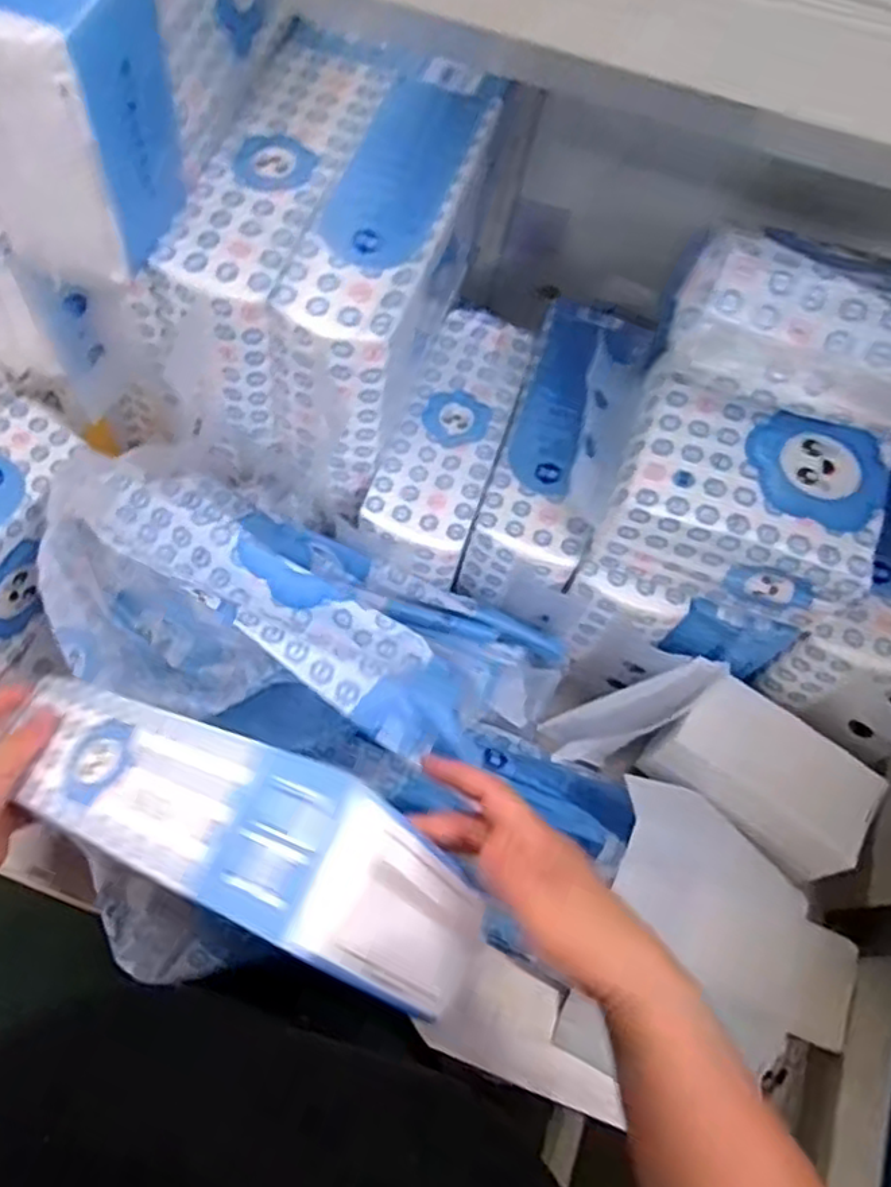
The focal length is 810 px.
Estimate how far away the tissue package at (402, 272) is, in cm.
65.2
